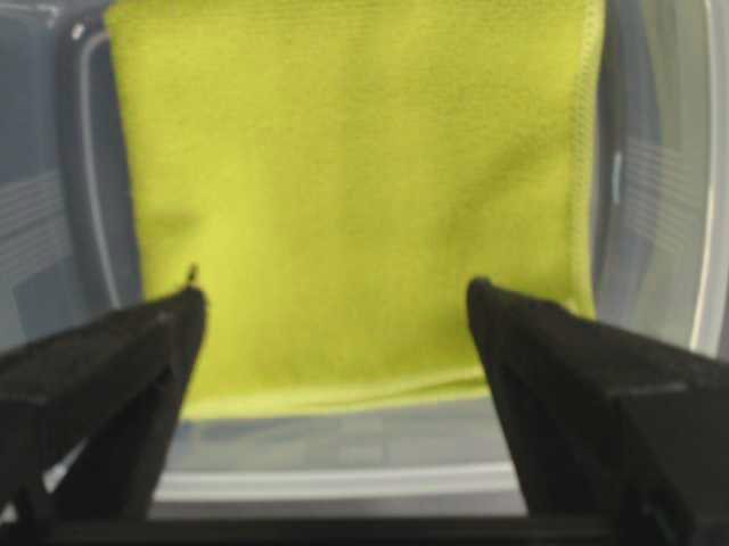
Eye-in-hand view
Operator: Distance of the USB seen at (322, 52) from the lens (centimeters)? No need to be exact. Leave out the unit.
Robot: no USB in this image
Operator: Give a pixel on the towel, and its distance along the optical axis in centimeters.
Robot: (365, 193), 23cm
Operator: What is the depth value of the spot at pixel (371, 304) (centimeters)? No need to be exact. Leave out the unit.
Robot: 24
